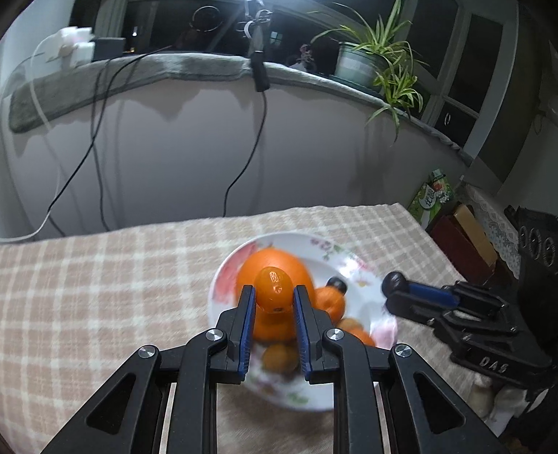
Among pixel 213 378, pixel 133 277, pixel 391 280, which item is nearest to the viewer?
pixel 213 378

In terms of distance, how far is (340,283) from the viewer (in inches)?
8.54

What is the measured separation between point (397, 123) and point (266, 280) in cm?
35.5

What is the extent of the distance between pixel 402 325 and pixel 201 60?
448 millimetres

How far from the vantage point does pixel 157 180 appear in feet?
1.187

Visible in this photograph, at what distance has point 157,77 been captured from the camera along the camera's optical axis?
229 mm

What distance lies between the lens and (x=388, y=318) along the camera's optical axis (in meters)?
0.193

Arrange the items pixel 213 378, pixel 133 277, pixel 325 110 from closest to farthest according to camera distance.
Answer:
1. pixel 213 378
2. pixel 133 277
3. pixel 325 110

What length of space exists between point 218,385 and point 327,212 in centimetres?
29.3

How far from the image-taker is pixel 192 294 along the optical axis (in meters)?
0.197

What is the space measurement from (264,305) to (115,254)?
19.1 centimetres

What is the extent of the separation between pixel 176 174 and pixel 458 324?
43.6 cm

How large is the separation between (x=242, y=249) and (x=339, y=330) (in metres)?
0.147

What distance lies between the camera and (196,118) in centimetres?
31.8

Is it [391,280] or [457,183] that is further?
[457,183]

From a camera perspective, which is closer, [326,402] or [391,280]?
[326,402]

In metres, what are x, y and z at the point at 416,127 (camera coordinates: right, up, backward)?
(0.396, 0.288, -0.512)

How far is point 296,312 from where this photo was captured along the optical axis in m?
0.101

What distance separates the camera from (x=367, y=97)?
1.302 feet

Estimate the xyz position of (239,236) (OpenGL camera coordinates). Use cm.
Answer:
(-4.9, -1.1, -27.1)

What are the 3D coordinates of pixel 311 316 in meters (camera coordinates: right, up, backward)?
(0.014, -0.039, -0.091)

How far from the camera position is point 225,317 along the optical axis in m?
0.091

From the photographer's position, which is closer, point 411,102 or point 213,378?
point 213,378
